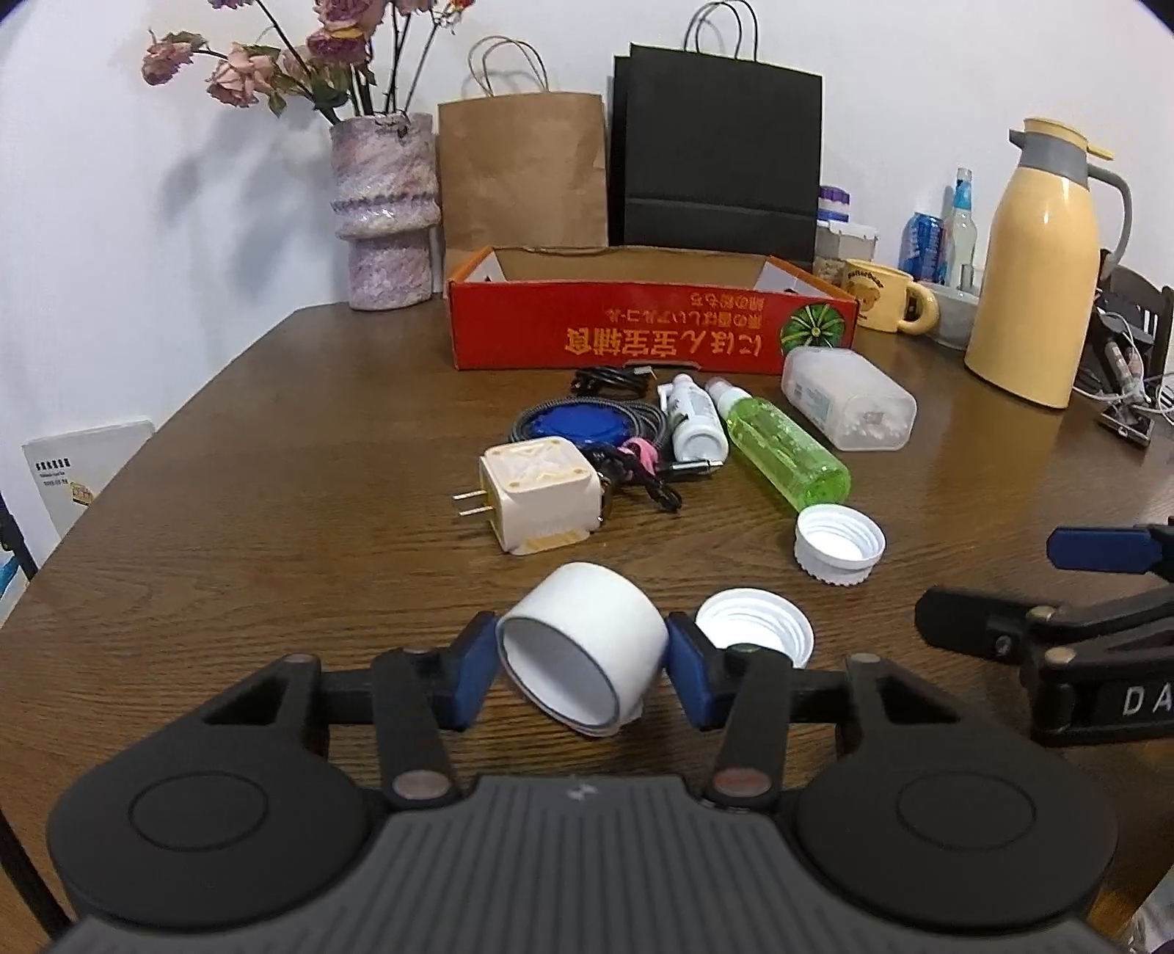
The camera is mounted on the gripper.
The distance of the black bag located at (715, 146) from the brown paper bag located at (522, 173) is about 23 cm.
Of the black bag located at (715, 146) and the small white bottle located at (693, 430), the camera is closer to the small white bottle.
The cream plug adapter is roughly 5 cm across.
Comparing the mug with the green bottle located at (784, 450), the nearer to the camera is the green bottle.
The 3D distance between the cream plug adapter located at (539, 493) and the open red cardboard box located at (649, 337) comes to 23 cm.
